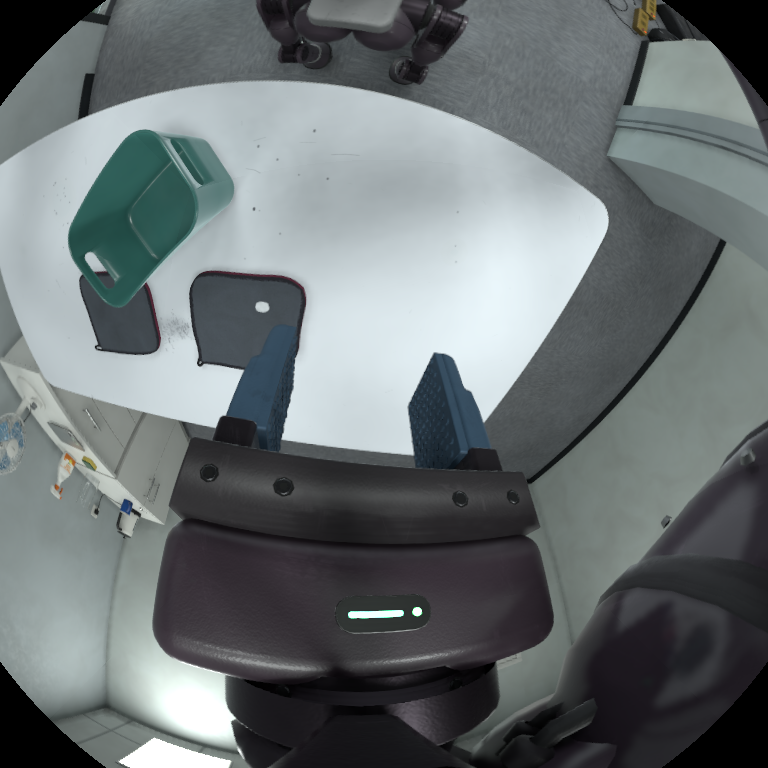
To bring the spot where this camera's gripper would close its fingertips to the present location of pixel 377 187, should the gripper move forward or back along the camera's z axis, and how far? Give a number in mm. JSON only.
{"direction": "forward", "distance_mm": 154}

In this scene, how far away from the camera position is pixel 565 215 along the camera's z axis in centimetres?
29.9

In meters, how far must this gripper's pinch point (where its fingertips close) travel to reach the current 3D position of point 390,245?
0.27

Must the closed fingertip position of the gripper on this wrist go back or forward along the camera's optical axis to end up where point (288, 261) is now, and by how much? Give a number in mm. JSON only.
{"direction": "forward", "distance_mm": 214}

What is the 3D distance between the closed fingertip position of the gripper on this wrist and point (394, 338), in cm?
32.3

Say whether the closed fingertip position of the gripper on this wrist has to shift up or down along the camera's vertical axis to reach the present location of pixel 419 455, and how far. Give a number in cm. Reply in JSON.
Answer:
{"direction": "down", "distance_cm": 3.7}

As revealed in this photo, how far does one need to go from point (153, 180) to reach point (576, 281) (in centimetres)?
65.0

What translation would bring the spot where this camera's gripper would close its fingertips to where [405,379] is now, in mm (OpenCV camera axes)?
(50, -2, 380)

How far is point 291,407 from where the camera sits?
0.55 meters

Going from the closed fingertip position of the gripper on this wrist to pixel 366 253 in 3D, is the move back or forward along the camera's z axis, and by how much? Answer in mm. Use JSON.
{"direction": "forward", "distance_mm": 216}

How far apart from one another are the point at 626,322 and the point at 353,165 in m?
2.18

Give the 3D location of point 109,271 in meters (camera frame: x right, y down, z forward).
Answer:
(-0.356, -0.146, 0.227)

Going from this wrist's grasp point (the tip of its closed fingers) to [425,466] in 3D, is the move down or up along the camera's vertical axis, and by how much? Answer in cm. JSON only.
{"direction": "down", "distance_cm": 4.0}

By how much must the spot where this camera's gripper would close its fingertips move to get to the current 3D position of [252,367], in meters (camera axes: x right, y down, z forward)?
(-0.032, 0.001, -0.042)

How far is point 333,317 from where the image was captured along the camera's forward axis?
16.25 inches

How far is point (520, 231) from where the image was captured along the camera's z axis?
32.3 centimetres

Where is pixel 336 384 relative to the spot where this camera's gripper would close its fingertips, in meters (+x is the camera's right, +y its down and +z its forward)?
(-0.074, 0.007, 0.379)

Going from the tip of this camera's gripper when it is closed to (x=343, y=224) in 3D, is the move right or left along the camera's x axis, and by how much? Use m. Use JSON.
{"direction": "left", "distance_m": 0.039}

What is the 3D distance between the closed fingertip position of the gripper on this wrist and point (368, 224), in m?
0.27

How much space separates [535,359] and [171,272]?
1.93m
